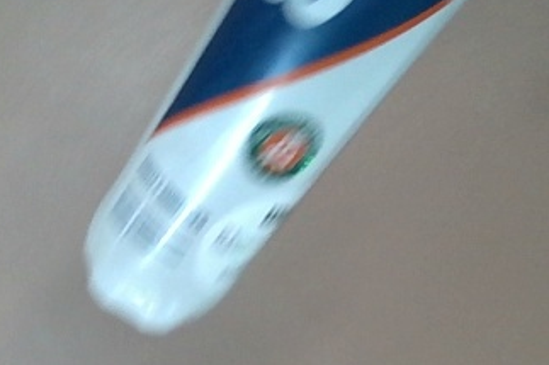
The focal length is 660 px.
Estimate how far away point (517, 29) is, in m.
0.276
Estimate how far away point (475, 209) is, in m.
0.322
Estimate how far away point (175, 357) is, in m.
0.411
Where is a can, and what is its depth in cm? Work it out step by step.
Pixel: (274, 129)
Edges: (201, 50), (338, 154)
Span in the image = √((338 − 201)² + (154 − 50)²) = 172 px
Actual span ≈ 6.7 cm
Depth = focal length × actual span ÷ span in the image = 660 × 6.7 ÷ 172 = 25.7 cm
